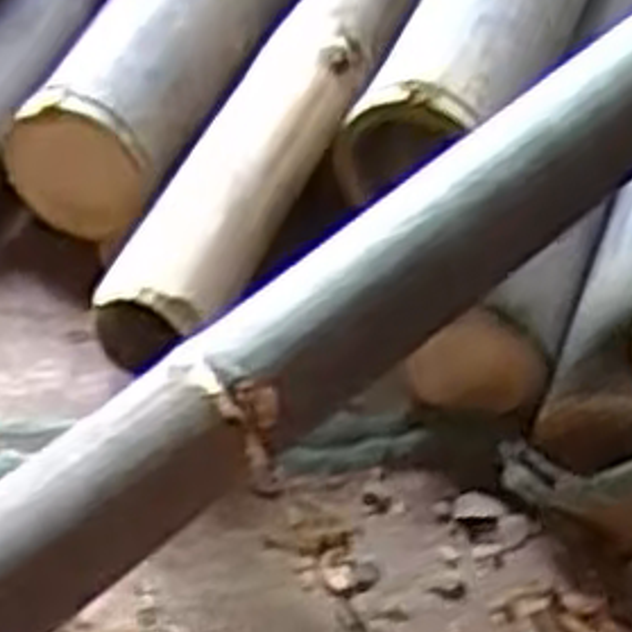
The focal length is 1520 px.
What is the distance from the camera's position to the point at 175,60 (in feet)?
2.391

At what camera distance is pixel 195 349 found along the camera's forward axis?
610 mm

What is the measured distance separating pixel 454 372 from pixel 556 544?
0.304 ft

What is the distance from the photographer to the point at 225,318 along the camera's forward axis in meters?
0.627

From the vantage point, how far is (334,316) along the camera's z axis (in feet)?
1.987

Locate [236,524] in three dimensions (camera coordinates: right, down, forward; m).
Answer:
(-0.036, 0.094, 0.699)

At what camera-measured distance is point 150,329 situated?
0.639 m

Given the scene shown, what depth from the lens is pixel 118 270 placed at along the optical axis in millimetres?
662

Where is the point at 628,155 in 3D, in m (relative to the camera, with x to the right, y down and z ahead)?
(0.137, -0.071, 0.670)

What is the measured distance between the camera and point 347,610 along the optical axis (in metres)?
0.666

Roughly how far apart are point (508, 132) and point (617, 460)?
5.91 inches

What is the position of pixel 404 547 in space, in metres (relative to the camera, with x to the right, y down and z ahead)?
(0.039, 0.103, 0.690)

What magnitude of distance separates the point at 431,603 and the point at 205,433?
148 millimetres

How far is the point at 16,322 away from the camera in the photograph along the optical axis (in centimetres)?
79.8

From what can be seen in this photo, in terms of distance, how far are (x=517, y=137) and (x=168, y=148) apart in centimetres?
17.2

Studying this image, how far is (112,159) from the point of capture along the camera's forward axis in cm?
69.3

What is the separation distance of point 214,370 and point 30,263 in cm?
28.1

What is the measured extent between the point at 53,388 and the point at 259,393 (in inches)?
8.09
